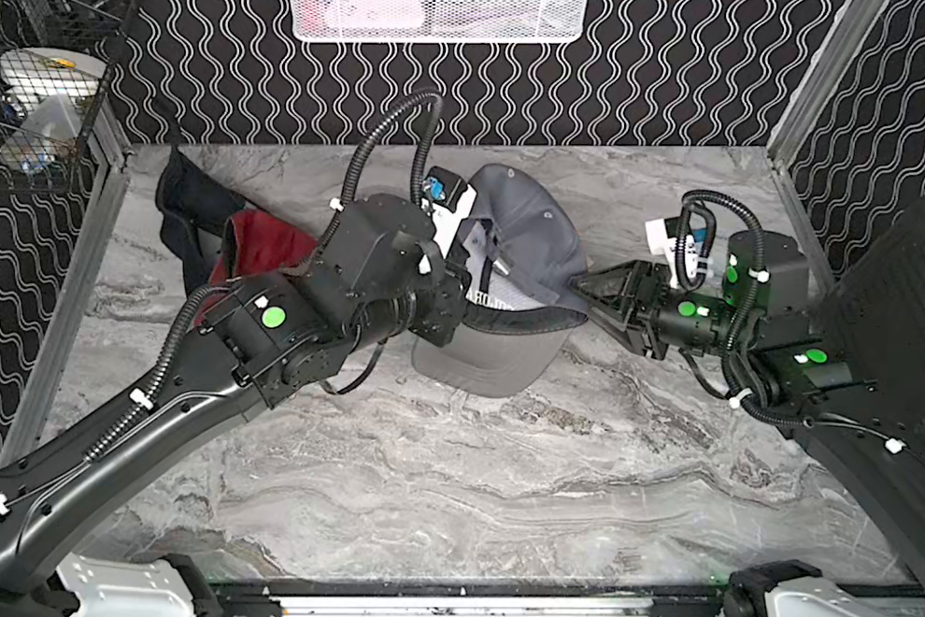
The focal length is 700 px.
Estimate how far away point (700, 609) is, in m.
0.774
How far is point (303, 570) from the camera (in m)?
0.809
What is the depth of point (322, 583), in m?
0.806
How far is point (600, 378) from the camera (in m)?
0.958
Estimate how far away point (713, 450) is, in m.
0.900
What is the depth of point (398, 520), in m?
0.844
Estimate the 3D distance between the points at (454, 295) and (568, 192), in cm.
63.9
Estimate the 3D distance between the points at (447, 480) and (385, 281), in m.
0.466
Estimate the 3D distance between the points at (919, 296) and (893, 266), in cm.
5.4
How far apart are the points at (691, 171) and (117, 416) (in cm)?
104.4
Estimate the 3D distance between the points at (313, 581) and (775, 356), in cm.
56.2
